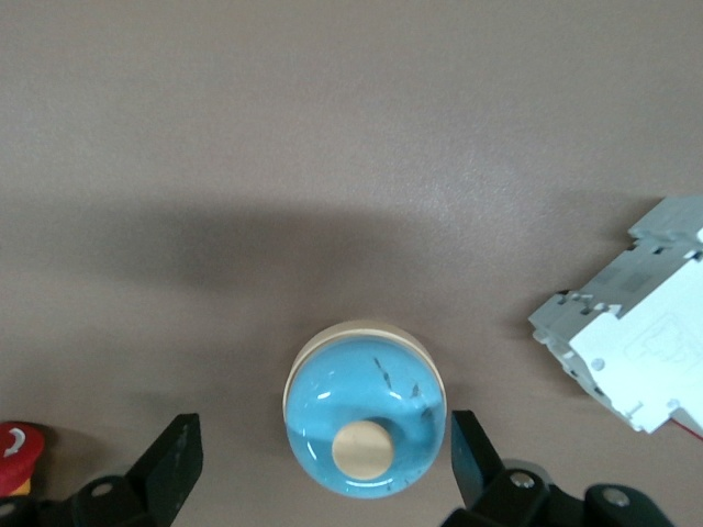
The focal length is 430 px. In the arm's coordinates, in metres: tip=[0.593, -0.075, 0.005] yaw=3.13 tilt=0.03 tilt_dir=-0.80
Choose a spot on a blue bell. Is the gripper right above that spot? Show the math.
Blue bell: at (365, 426)
Going straight down, the gripper lands at: (326, 419)
Gap right in the picture ≈ 0.015 m
Gap up in the picture ≈ 0.010 m
Picture right, in the arm's axes = (cos(yaw), sin(yaw)) = (cos(3.13), sin(3.13)) = (-1.000, 0.012)
Picture up, in the arm's axes = (-sin(yaw), cos(yaw)) = (-0.012, -1.000)
Move = gap right × picture right + gap up × picture up = 0.015 × (-1.000, 0.012) + 0.010 × (-0.012, -1.000) = (-0.015, -0.010) m
New position = tip + move = (0.593, -0.075) + (-0.015, -0.010) = (0.578, -0.085) m
Distance to move = √((-0.015)² + (-0.010)²) = 0.018 m
Lined up (within 0.02 m)? 0.018 < 0.02, so yes
